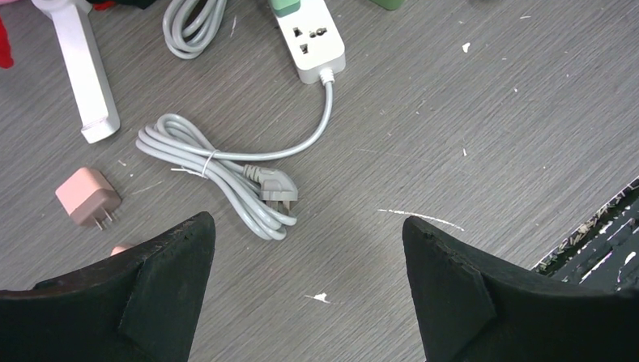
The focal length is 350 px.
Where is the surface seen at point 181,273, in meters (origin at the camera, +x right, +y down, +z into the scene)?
(-0.044, 0.029, 0.109)

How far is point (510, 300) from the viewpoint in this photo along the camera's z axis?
0.07m

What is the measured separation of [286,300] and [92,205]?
206 mm

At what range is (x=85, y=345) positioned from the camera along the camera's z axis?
0.210ft

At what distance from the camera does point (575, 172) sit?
318 mm

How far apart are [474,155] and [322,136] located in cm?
14.4

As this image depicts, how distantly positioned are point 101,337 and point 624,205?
0.40m

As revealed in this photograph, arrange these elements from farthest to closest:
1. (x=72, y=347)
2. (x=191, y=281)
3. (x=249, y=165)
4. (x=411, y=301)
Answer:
(x=249, y=165)
(x=411, y=301)
(x=191, y=281)
(x=72, y=347)

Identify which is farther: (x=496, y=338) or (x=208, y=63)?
(x=208, y=63)

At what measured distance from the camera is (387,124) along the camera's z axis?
13.39 inches

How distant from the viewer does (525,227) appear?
0.32 metres

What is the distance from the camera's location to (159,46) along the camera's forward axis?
37.4 centimetres

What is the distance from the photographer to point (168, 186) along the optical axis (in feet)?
1.15

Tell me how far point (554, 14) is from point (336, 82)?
222 millimetres

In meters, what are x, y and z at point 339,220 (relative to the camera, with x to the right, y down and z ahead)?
(0.019, 0.037, 0.331)

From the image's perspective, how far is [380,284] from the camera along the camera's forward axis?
320 millimetres

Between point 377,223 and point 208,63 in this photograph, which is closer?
point 377,223

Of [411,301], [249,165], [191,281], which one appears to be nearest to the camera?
[191,281]

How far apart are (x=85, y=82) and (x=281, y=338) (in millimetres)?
324

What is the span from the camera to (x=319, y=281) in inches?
12.80

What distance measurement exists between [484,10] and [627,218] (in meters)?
0.23

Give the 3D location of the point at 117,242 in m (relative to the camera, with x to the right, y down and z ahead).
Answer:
(-0.203, 0.062, 0.347)
